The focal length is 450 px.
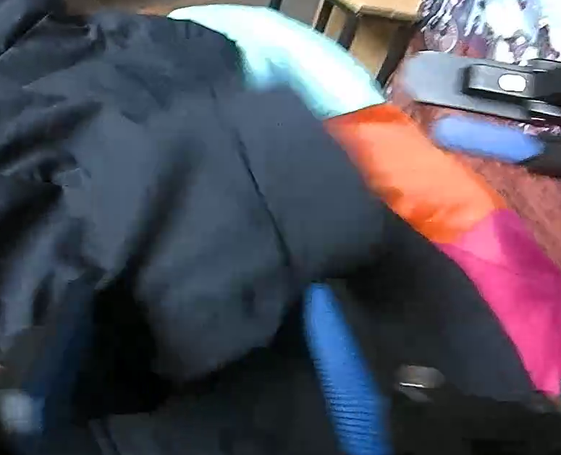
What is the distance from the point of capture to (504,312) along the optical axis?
0.31 meters

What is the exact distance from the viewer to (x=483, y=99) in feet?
0.41

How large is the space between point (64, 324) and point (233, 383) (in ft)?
0.33

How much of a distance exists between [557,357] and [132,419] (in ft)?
1.02

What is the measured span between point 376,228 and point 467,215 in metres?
0.24

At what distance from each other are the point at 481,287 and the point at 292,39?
1.057ft

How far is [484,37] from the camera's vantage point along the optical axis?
87.8cm

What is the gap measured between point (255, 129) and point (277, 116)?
1.2cm

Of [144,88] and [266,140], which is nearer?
[266,140]

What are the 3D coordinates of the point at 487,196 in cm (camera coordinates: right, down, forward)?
(18.8, -2.3, 37.2)

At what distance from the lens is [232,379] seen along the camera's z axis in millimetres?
180

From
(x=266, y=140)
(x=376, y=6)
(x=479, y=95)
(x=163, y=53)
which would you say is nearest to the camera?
(x=479, y=95)

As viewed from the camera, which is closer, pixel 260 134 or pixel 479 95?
pixel 479 95

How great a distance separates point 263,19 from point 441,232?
304mm

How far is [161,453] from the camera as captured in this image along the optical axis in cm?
15.1

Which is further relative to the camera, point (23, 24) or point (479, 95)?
point (23, 24)

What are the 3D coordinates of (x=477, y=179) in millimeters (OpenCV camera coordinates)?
(184, -39, 385)

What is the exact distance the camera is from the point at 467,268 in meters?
0.33

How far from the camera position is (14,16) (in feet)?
0.92

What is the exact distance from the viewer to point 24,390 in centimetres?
6.8

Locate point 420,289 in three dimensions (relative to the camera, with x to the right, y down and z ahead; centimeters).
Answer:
(8.0, 3.6, 24.6)

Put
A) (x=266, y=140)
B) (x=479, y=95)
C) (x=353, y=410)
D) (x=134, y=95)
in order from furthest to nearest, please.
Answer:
1. (x=134, y=95)
2. (x=266, y=140)
3. (x=479, y=95)
4. (x=353, y=410)

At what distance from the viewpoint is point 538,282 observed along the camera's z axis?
0.34 meters
